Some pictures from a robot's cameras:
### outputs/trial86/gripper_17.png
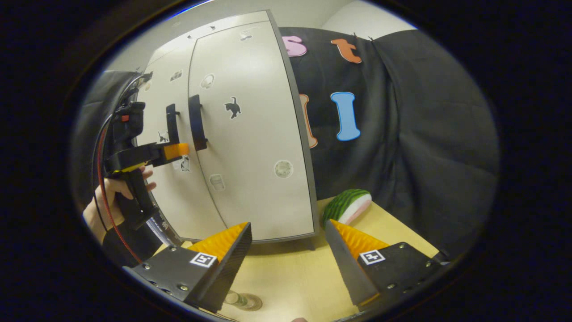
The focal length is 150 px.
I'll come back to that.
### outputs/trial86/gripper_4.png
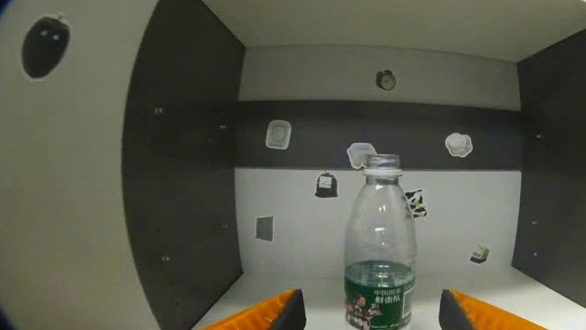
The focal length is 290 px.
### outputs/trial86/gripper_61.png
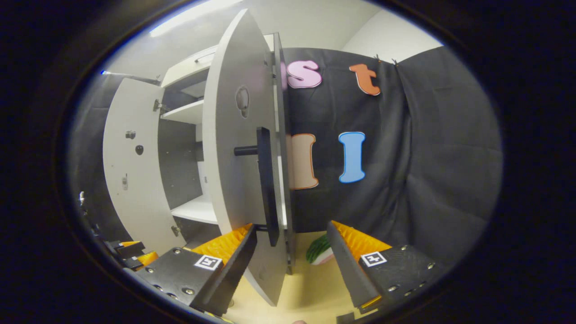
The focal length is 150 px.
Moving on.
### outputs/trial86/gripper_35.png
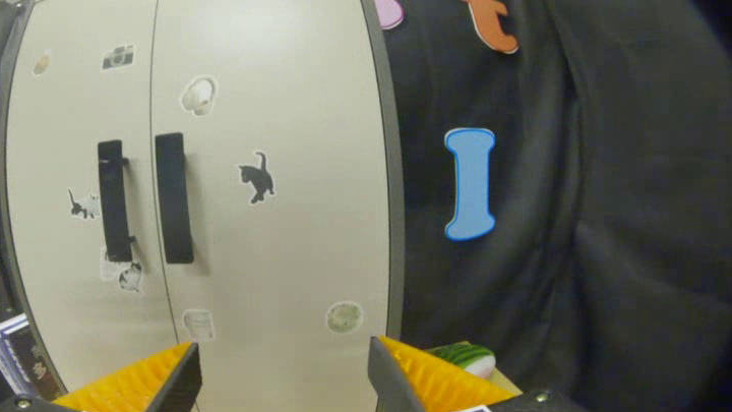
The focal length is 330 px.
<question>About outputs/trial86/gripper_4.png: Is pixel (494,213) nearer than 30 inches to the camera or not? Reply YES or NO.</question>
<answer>YES.</answer>
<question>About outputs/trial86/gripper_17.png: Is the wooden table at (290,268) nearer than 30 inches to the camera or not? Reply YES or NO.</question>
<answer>YES.</answer>
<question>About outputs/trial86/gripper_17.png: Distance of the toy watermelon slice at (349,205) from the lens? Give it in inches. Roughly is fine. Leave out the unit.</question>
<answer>19</answer>
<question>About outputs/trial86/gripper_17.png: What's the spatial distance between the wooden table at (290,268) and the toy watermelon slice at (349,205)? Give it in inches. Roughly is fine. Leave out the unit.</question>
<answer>13</answer>
